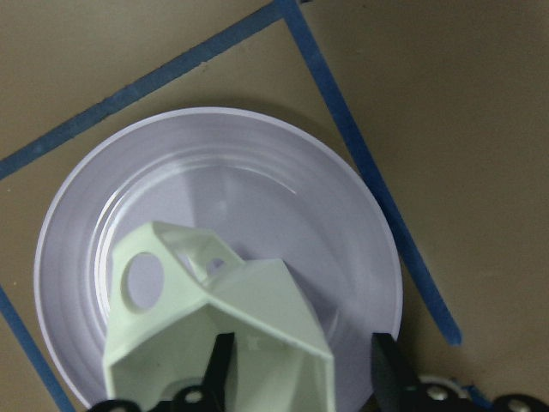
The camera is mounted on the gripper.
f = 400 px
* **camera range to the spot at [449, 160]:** 220 millimeters
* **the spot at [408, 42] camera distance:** 213 millimeters
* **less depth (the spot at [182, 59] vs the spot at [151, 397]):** the spot at [151, 397]
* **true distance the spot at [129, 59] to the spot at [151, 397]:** 176 millimeters
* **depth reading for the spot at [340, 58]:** 217 millimeters
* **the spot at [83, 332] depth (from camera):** 233 millimeters
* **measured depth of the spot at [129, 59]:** 225 millimeters
